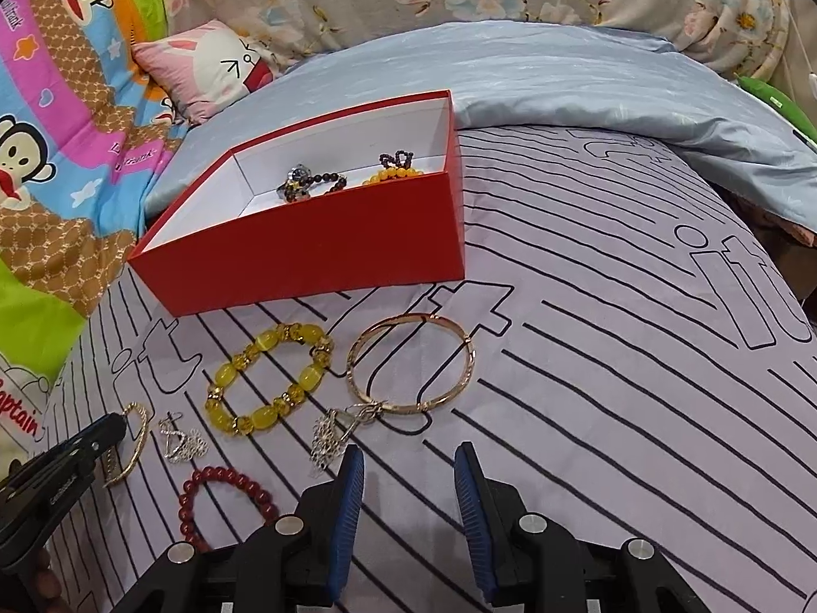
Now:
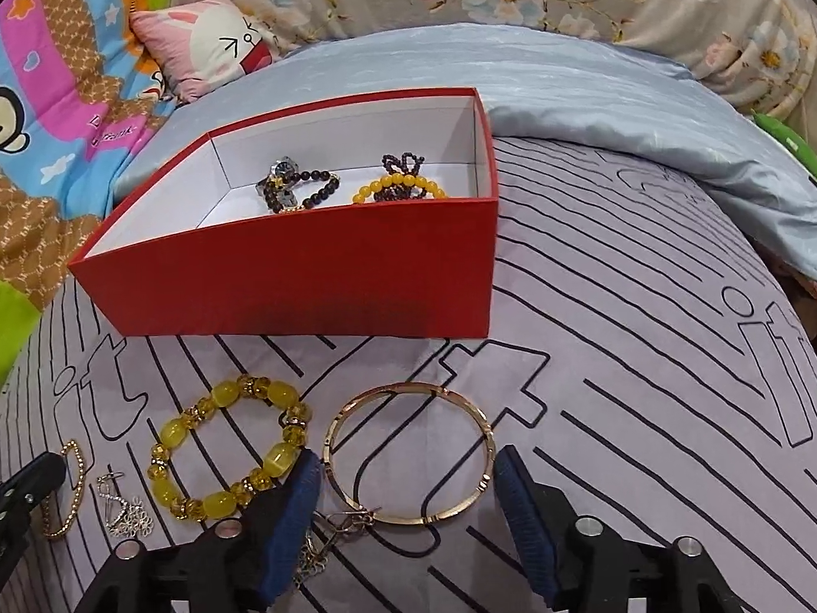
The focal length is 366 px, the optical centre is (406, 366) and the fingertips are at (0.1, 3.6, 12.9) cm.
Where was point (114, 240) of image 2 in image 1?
[165, 237]
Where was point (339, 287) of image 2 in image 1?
[348, 251]
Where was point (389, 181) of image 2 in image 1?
[386, 174]
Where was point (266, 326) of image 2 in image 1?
[296, 291]
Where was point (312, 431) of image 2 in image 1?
[335, 356]
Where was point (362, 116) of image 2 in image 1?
[361, 123]
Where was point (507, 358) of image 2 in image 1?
[480, 291]
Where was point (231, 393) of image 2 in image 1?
[272, 339]
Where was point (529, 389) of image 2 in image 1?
[497, 310]
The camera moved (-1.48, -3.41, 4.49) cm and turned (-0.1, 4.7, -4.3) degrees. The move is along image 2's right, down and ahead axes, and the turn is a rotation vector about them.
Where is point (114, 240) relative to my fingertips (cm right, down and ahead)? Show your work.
Same point in image 1: (165, 237)
Lens distortion: too large to triangulate
Estimated depth ≈ 16.7 cm
Right of the camera ≈ -18.7 cm
Down from the camera ≈ -8.1 cm
Offset = (right, down, depth) - fingertips = (-18.7, -8.1, 16.7) - (0.1, 3.6, 12.9) = (-18.8, -11.7, 3.8) cm
Between the fingers? no
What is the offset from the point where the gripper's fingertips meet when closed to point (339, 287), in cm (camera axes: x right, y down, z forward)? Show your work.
Same point in image 1: (348, 251)
Lens distortion: too large to triangulate
Estimated depth ≈ 13.6 cm
Right of the camera = (x - centre x) * depth / focal length = (339 - 406) * 13.6 / 366 = -2.5 cm
Down from the camera = (y - centre y) * depth / focal length = (287 - 366) * 13.6 / 366 = -2.9 cm
Offset = (right, down, depth) - fingertips = (-2.5, -2.9, 13.6) - (0.1, 3.6, 12.9) = (-2.6, -6.5, 0.7) cm
Between the fingers? no
